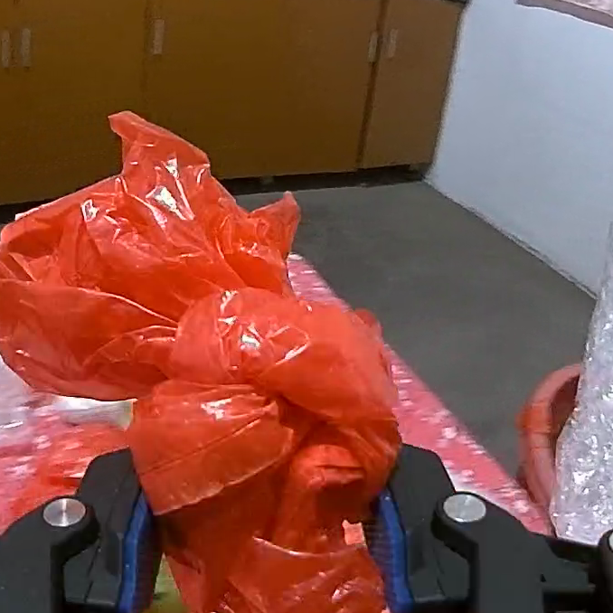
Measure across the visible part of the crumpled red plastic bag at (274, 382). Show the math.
Physical span ≈ 4.7 cm
Opposite edges: (135, 467), (375, 322)
Span in pixels = √((375 − 135)² + (467 − 322)²) = 280 px
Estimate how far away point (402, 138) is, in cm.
203.6
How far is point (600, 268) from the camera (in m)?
1.498
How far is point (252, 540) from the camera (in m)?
0.083
